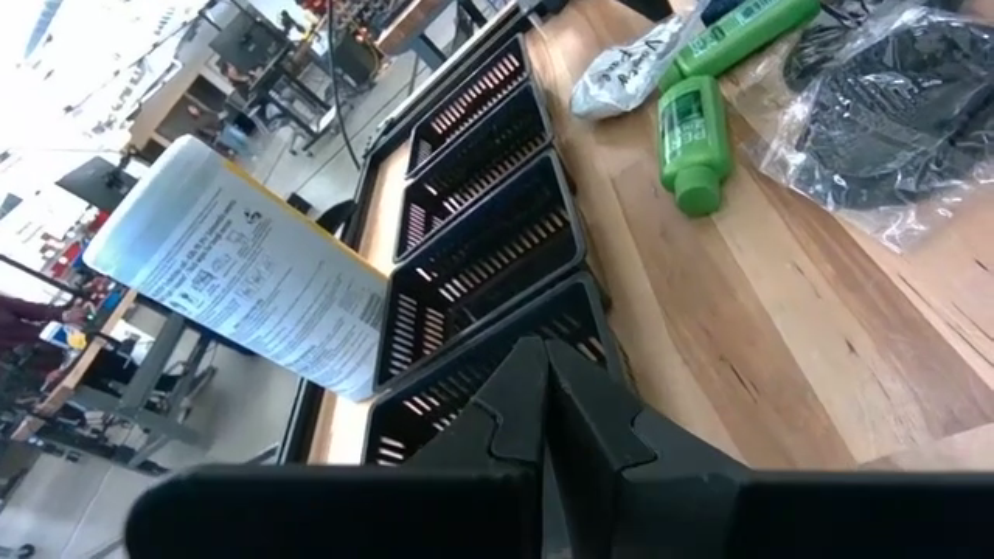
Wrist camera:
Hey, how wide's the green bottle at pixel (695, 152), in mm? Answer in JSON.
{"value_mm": 38}

